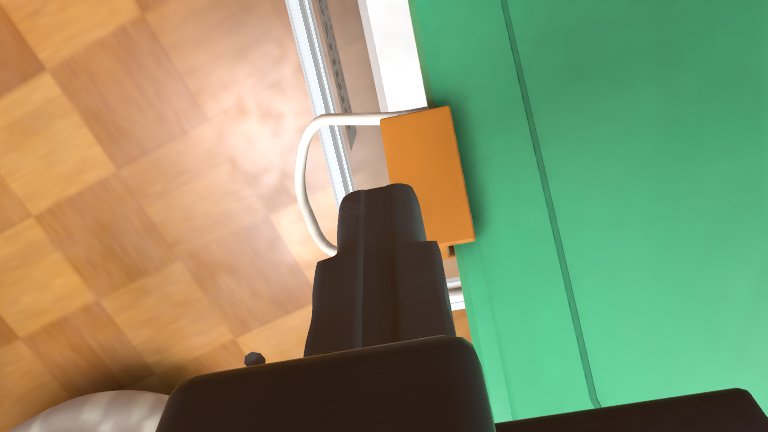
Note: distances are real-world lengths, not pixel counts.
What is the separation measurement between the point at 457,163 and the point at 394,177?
0.023 metres

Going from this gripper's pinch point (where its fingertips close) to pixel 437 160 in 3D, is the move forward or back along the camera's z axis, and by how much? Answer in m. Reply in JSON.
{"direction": "forward", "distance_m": 0.043}

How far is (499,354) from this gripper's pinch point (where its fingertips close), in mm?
67

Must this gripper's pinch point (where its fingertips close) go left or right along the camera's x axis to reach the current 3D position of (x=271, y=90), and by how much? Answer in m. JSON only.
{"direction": "left", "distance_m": 0.139}

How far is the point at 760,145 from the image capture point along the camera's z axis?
0.194 meters

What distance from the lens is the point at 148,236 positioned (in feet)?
2.538

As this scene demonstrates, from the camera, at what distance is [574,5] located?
8.31 inches

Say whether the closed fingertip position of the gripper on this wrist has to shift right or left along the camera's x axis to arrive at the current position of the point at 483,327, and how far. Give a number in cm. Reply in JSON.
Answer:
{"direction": "right", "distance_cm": 3.4}

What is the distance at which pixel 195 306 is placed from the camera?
2.661ft

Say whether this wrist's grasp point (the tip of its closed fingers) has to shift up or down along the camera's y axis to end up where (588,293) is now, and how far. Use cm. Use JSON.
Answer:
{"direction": "down", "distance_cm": 2.2}

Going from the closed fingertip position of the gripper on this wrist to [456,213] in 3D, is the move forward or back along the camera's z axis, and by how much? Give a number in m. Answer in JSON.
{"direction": "forward", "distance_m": 0.039}

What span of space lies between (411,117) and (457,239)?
0.047 metres

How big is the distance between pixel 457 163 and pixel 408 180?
0.060 ft

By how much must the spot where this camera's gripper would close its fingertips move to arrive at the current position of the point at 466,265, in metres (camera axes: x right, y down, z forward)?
(0.029, 0.014, 0.043)

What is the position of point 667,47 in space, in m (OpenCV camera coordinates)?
(0.101, -0.060, 0.204)

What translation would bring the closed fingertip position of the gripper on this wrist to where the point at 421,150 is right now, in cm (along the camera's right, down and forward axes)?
(1.3, -2.7, 4.5)

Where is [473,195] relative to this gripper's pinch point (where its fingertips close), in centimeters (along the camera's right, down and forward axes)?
(3.1, -1.1, 4.5)

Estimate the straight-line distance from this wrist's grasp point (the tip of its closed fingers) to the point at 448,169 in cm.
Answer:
5.2

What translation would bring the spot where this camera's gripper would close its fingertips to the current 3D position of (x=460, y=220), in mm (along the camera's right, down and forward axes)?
(26, -2, 38)

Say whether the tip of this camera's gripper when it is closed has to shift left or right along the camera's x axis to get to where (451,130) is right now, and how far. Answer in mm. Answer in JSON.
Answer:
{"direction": "right", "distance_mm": 23}
